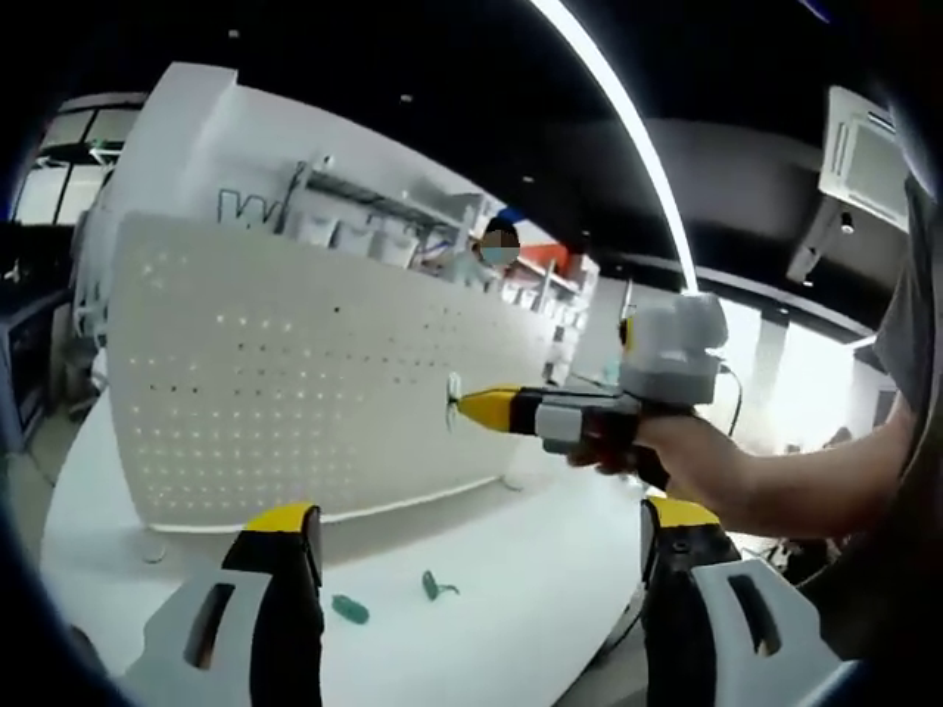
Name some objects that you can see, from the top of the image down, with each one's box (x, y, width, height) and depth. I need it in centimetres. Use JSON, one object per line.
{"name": "metal wall shelf", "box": [306, 171, 158, 62], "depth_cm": 270.0}
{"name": "white storage bin", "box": [295, 214, 42, 33], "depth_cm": 176.1}
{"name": "white pegboard", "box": [109, 215, 445, 315], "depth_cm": 26.6}
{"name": "white storage bin", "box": [332, 222, 41, 34], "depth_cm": 202.1}
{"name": "white storage bin", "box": [370, 231, 48, 37], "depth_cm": 216.6}
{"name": "white storage bin", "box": [558, 305, 27, 23], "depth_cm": 478.3}
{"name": "white storage bin", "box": [554, 326, 28, 25], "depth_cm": 489.7}
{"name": "white storage bin", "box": [548, 342, 28, 22], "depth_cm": 485.7}
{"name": "small green object", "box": [421, 570, 39, 31], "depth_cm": 31.8}
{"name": "small green object", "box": [332, 595, 38, 30], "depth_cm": 24.2}

